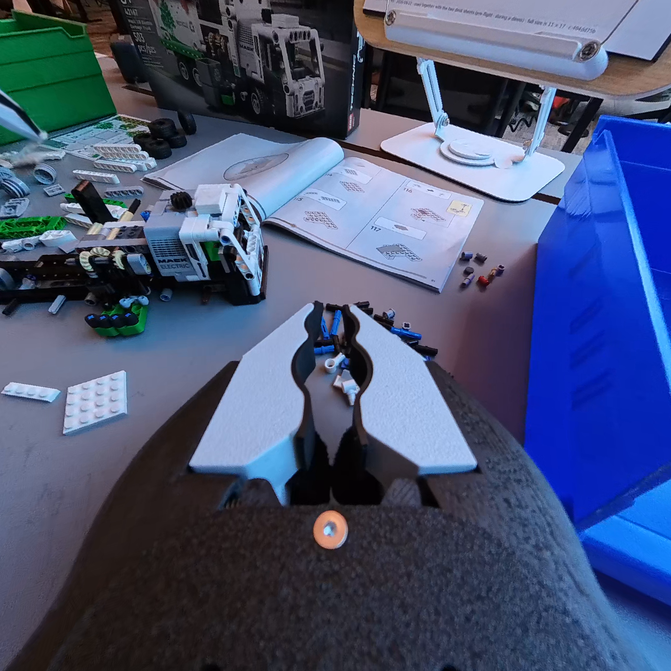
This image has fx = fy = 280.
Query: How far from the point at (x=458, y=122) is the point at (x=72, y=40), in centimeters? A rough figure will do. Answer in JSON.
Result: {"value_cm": 119}
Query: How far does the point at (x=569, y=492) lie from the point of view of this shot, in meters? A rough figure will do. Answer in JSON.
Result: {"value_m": 0.11}
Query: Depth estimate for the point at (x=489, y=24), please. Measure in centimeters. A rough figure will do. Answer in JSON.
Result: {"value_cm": 26}
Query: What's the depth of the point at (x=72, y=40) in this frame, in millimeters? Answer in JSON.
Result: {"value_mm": 395}
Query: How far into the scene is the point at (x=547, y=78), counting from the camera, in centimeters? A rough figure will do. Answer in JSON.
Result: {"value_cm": 25}
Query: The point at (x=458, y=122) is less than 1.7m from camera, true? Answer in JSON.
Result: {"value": true}
